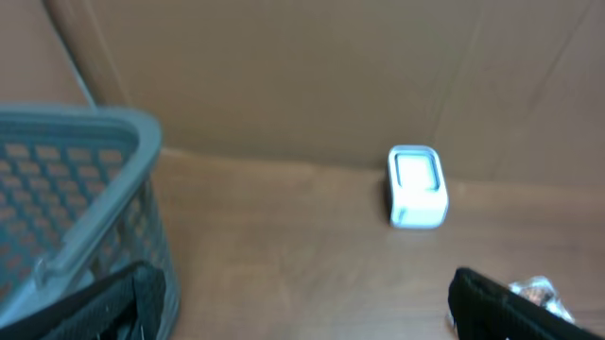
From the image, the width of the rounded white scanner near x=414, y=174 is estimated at ninety-seven millimetres.
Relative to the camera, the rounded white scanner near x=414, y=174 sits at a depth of five hundred forty millimetres.
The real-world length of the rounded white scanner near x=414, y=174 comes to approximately one hundred forty-nine millimetres.
